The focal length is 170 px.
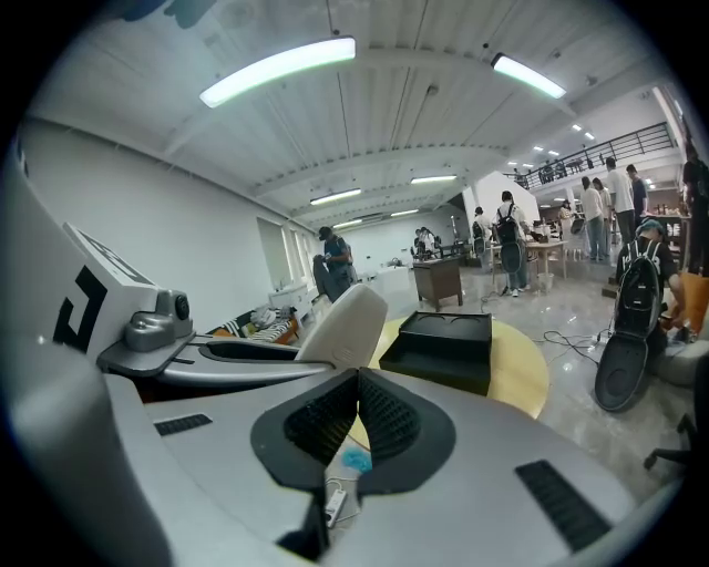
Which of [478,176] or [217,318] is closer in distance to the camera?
[217,318]

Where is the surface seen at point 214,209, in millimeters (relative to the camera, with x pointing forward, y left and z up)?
(1915, 2142, 1158)

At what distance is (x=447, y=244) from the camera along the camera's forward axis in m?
4.73

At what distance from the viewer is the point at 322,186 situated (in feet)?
11.13

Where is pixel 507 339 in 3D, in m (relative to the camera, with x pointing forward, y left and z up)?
(0.405, -0.463, -0.161)

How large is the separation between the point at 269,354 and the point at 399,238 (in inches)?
203.24

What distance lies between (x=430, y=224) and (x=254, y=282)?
16.228 feet

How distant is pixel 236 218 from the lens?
2417 millimetres

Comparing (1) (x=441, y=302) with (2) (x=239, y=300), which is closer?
(2) (x=239, y=300)

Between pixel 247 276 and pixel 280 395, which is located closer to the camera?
pixel 280 395

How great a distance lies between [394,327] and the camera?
0.70 meters

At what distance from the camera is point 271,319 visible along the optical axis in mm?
2314

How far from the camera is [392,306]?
10.729ft

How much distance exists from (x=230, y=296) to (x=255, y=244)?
125.7cm

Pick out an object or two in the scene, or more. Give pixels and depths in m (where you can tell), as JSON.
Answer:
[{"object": "table", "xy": [522, 373]}, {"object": "container", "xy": [439, 346], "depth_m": 0.420}]

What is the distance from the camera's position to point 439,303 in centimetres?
270.2

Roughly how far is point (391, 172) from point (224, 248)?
361.8 centimetres

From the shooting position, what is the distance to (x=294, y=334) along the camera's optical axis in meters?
2.59
